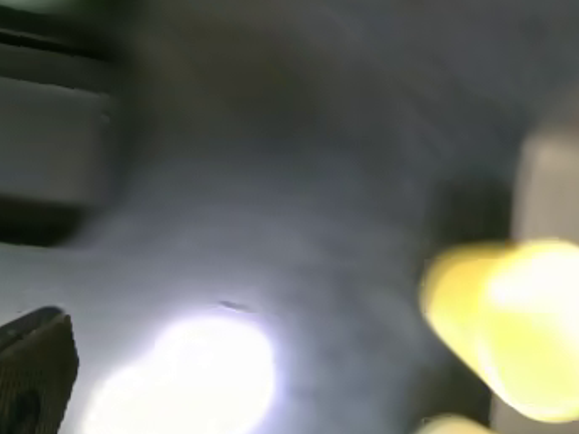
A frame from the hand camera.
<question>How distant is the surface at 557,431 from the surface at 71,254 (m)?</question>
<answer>I'd say 0.307m.</answer>
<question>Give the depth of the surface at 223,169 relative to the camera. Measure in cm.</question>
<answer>That's 29.5cm.</answer>
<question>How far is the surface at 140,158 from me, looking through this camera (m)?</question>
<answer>The surface at 140,158 sits about 0.285m away.</answer>
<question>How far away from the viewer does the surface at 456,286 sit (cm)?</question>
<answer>28.0cm.</answer>
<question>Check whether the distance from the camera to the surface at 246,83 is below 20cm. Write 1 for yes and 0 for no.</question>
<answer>0</answer>
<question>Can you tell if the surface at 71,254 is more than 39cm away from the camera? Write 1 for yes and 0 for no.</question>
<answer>0</answer>
